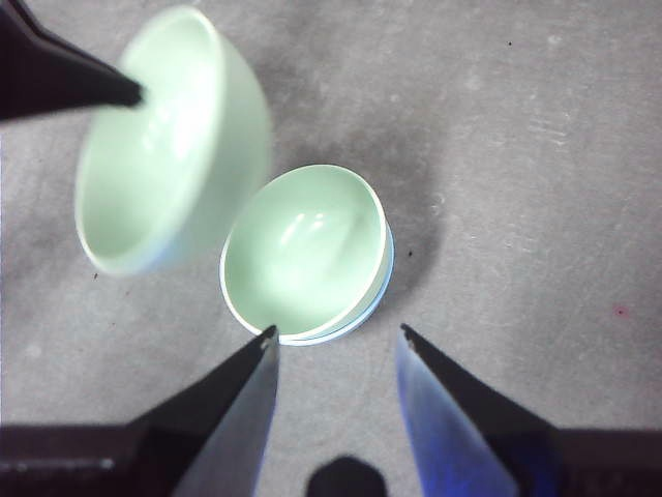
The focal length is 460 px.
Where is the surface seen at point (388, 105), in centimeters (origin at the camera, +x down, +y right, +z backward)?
(-13.9, 4.8, -45.7)

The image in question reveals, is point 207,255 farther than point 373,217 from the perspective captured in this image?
Yes

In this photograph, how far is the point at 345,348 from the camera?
1.213 feet

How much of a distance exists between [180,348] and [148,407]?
0.05m

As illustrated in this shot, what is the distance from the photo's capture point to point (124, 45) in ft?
1.88

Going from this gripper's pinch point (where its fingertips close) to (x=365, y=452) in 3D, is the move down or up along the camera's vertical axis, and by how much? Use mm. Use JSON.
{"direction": "down", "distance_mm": 123}

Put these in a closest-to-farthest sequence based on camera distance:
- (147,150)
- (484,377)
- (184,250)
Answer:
(184,250) → (147,150) → (484,377)

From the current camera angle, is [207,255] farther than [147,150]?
Yes

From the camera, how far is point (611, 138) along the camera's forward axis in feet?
1.29

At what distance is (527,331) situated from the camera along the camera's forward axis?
34.6 centimetres

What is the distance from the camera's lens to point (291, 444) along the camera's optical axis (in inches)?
13.78

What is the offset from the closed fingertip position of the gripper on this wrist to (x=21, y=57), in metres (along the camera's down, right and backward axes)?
(-0.097, -0.120, -0.042)

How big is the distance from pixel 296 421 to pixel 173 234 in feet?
0.64

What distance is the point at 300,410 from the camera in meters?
0.36

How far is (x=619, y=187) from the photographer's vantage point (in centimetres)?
37.5

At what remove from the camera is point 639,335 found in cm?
33.1

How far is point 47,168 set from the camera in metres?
0.52

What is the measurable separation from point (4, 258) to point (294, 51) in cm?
37.1

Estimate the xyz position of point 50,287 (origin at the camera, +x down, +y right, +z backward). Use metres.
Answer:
(0.039, -0.278, -0.452)

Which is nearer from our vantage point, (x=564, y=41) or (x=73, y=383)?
(x=73, y=383)

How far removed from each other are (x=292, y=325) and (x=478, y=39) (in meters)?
0.34

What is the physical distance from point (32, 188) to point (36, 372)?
0.679ft

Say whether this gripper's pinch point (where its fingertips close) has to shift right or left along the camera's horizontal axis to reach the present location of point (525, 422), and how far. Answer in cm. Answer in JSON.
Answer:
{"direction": "right", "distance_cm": 3.3}

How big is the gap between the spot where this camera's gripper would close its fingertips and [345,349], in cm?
24.2

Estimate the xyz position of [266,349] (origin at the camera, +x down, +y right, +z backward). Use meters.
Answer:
(0.025, -0.017, -0.112)

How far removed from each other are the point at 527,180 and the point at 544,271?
0.08 metres

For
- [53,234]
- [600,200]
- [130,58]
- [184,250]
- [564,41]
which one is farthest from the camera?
[53,234]
